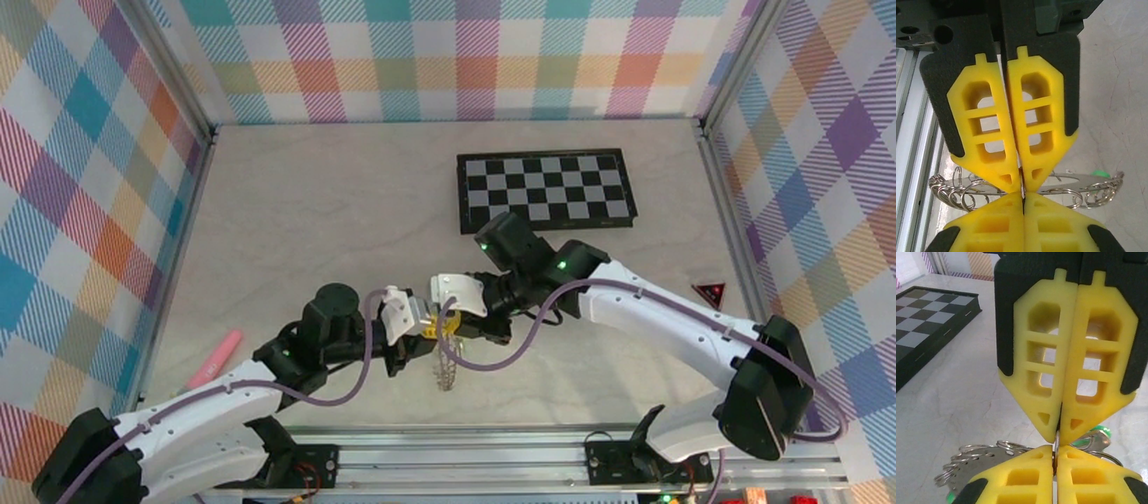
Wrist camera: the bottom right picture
If the gripper moves 67 centimetres in the direction it points, is it still short of the black-and-white checkerboard at pixel <919, 320>, or not? -> No
What direction, left or right, puts the gripper in line with the black-and-white checkerboard at pixel <919, 320>? -> left
